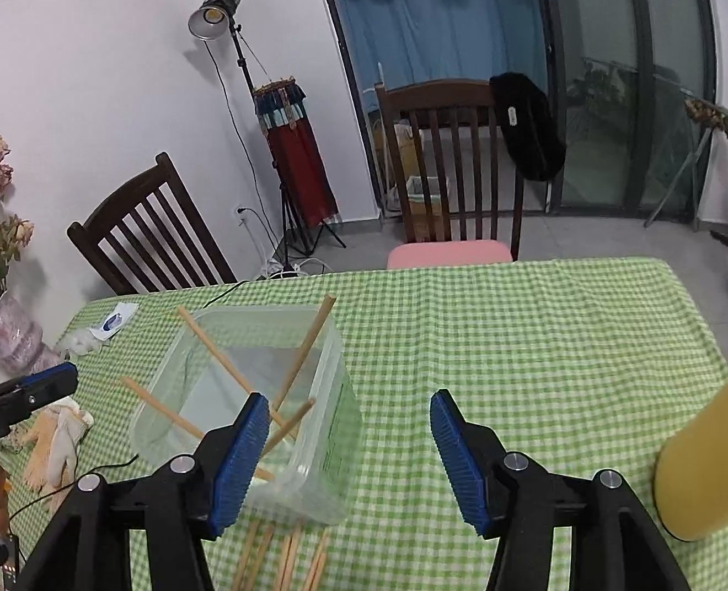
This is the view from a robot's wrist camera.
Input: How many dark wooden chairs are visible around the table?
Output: Two dark wooden chairs are visible.
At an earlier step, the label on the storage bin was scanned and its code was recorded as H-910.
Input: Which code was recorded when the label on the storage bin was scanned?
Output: The code H-910
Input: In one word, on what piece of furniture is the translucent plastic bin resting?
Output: Table
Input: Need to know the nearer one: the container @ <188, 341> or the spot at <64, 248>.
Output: the container @ <188, 341>
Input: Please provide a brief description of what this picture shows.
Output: Two dark gripper jaws with blue pads are positioned over a table covered with a checkered cloth, on which a translucent plastic bin holds several wooden sticks, with chairs and glass doors in the background.
